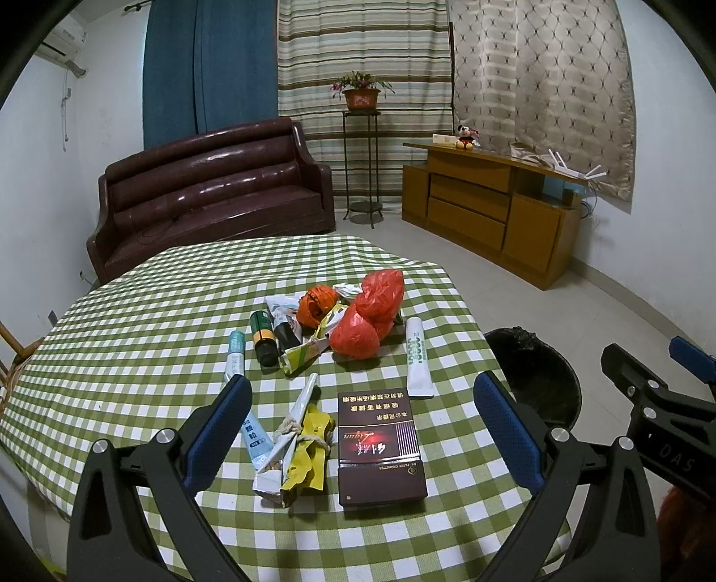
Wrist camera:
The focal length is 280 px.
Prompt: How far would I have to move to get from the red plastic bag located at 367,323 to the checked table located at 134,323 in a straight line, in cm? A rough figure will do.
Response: 35 cm

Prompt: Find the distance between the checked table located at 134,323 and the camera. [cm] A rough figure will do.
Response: 30 cm

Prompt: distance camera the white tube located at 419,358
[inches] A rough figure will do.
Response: 9 in

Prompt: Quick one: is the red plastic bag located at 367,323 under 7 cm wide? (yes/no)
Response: yes

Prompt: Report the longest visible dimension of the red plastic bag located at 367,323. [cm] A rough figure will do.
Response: 8 cm

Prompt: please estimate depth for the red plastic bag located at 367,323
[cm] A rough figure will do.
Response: 20 cm

